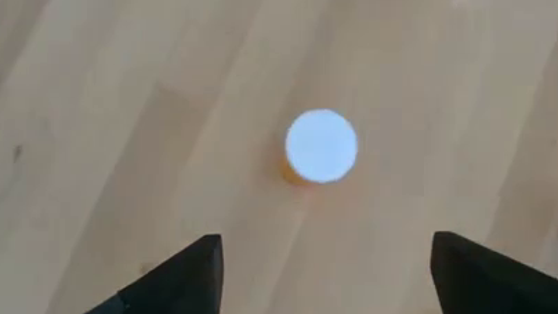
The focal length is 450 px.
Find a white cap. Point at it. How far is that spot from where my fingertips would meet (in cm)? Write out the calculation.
Where the fingertips would meet: pixel (332, 253), depth: about 10.9 cm
White cap: pixel (321, 139), depth: about 26.8 cm
Ahead = object depth - fingertip depth = 26.8 - 10.9 = 15.9 cm
Right of the fingertips: about 0.8 cm
Down from the fingertips: about -4.1 cm
Distance = sqrt(ahead^2 + right^2 + down^2) = sqrt(15.9^2 + 0.8^2 + (-4.1)^2) = 16.4 cm
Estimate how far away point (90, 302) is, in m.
0.279
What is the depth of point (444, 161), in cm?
33.3
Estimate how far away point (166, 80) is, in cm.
31.5
